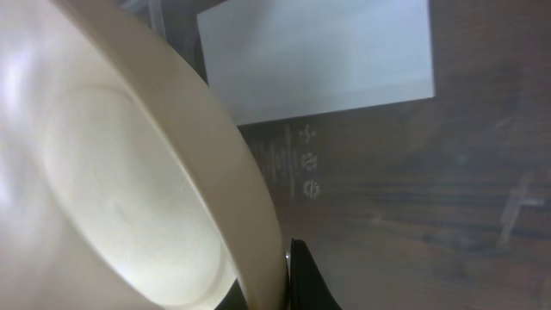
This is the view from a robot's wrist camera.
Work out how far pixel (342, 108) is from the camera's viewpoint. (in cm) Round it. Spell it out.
fourteen centimetres
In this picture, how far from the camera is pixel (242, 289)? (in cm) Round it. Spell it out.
six centimetres
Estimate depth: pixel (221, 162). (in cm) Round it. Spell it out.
seven centimetres
